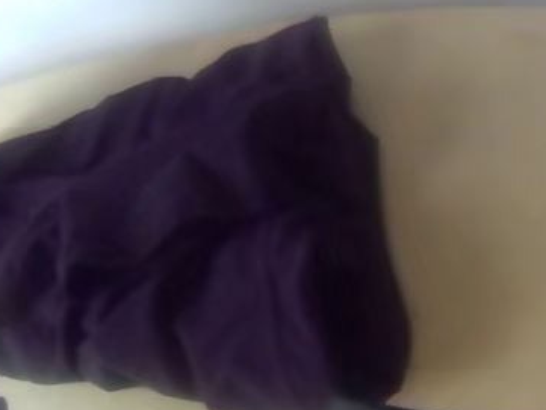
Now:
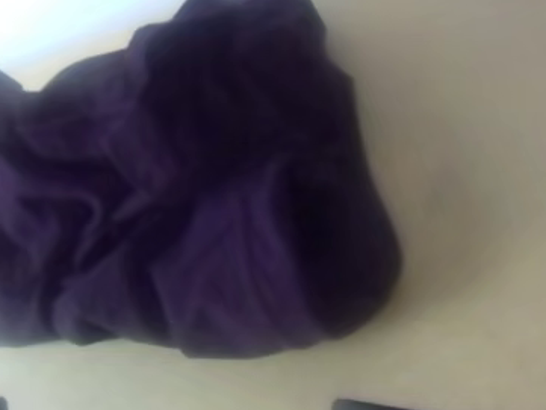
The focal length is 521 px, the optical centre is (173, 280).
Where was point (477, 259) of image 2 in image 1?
[482, 340]
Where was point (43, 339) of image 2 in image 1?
[68, 380]
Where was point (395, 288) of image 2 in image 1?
[407, 366]
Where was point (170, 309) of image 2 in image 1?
[198, 371]
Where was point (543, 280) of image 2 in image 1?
[541, 366]
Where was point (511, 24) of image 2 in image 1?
[535, 91]
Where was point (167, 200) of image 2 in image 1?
[194, 264]
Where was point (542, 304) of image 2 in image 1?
[537, 389]
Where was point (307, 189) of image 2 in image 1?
[334, 270]
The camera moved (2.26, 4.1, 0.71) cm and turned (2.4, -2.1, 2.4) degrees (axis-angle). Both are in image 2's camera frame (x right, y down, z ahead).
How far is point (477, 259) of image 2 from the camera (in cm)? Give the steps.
Same point in image 1: (482, 340)
Lens distortion: too large to triangulate
Estimated depth ~ 20.3 cm
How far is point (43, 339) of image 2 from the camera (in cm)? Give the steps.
Same point in image 1: (68, 380)
Lens distortion: small
Without the rotation = (68, 380) rotated by (-2.4, 2.1, -2.4) degrees = (92, 406)
Shift in y = 406 - 339 = 67 px
Pixels from centre = 406 - 280 = 126 px
Depth = (focal length * move down - pixels from centre * move ahead) / shift = (521 * 4.1 - 126 * 0.71) / 67 = (2136.1 - 89.46) / 67 = 2046.64 / 67 = 30.5 cm
